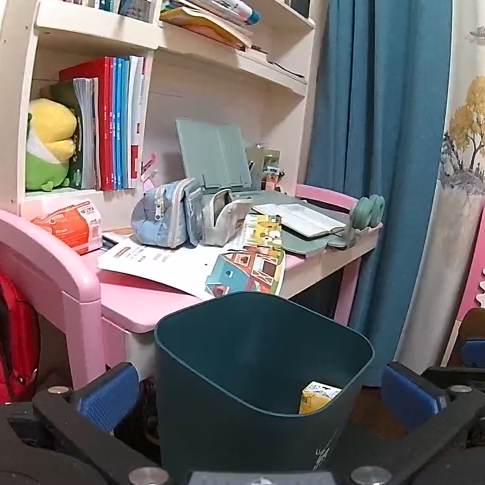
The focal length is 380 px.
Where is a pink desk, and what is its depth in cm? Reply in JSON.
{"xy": [143, 297], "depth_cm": 50.7}
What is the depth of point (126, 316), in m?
0.447
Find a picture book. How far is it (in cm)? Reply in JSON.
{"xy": [255, 261], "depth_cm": 63.0}
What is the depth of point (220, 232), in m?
0.654
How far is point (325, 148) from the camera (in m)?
1.420
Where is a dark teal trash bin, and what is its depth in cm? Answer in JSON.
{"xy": [259, 368], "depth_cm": 58.4}
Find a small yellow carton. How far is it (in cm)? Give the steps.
Pixel: (317, 395)
Edge pixels: (299, 410), (328, 385)
Span in pixels = sqrt((328 - 299)^2 + (410 - 385)^2) = 38 px
Physical span: about 5.3 cm
Depth = focal length * physical span / span in pixels = 380 * 5.3 / 38 = 53.0 cm
